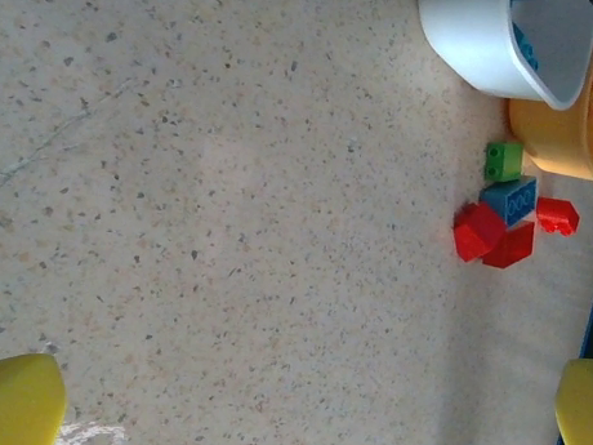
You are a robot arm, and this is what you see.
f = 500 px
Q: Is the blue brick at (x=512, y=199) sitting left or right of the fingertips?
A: right
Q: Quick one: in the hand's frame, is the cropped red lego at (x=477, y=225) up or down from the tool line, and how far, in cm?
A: down by 12.1
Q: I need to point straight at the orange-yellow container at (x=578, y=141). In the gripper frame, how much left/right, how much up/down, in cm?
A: right by 20.8, down by 6.4
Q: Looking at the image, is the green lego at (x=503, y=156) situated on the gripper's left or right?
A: right
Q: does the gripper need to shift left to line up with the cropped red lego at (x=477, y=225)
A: Nope.
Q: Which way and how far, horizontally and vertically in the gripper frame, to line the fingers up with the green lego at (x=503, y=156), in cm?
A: right by 15.9, down by 8.4
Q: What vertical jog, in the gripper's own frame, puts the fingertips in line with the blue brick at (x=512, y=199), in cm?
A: down by 12.1
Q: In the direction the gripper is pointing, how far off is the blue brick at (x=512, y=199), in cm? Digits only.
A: 31.4
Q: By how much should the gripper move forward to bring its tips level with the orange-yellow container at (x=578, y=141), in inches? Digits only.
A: 11.9
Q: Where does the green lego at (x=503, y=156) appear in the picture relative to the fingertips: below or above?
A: Above.
